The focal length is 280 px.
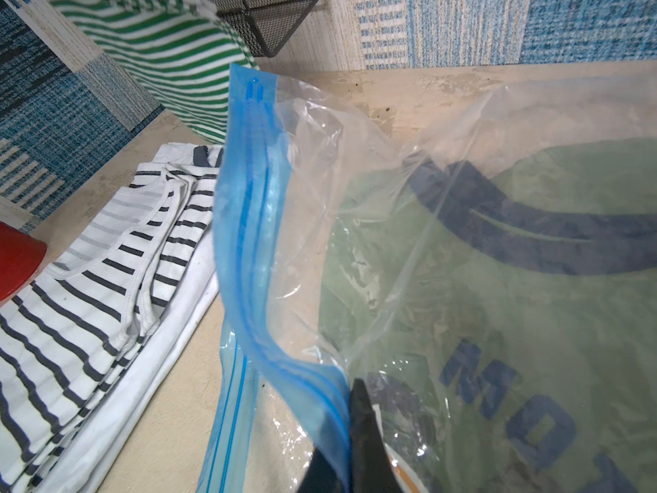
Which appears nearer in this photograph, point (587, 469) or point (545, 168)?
point (587, 469)

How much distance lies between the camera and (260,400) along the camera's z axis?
19.6cm

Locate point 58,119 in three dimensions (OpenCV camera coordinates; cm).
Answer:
(-46.3, -20.4, 51.1)

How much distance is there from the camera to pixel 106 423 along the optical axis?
0.216m

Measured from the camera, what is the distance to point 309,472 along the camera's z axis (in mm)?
63

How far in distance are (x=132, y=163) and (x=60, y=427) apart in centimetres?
38.0

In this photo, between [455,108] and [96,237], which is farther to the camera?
[96,237]

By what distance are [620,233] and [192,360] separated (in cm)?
31.3

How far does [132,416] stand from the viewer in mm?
219

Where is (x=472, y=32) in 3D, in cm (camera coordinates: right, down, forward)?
(16.9, -23.2, 30.8)

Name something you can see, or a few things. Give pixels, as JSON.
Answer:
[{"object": "olive-green garment", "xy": [556, 320]}]

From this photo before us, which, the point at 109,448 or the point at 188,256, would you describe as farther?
the point at 188,256

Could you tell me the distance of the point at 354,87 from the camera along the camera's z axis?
1.267 ft

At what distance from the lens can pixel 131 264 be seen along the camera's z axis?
29.5 cm

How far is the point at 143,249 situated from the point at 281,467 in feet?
0.797

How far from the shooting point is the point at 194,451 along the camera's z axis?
0.644ft

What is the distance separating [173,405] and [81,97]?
22.60 inches

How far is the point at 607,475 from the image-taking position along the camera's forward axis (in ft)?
0.380
